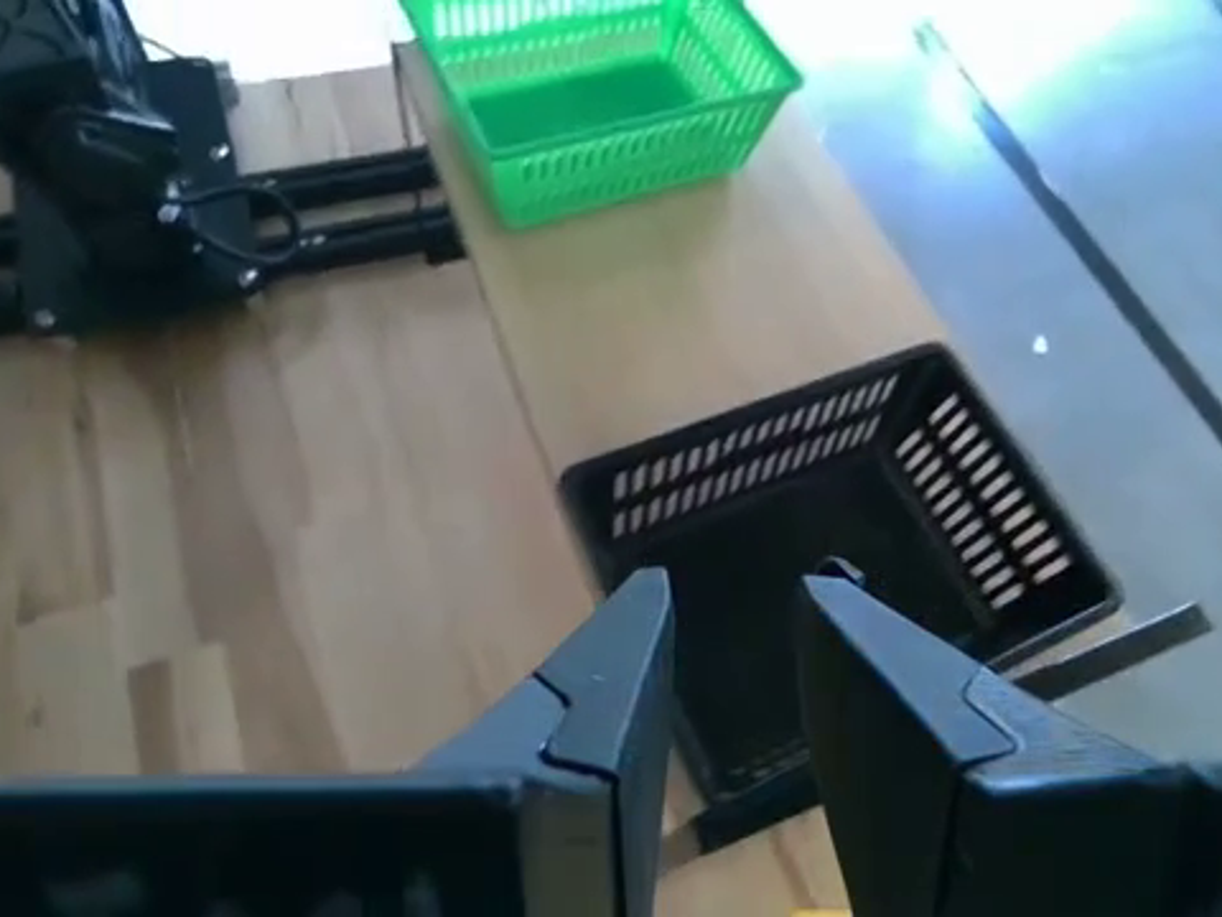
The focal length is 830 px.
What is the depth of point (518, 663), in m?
0.431
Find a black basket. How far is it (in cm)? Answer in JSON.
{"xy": [864, 469], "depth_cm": 34.4}
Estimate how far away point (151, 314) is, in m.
0.476
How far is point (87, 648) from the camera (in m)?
0.402
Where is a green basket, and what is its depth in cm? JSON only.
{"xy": [614, 98], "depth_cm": 43.7}
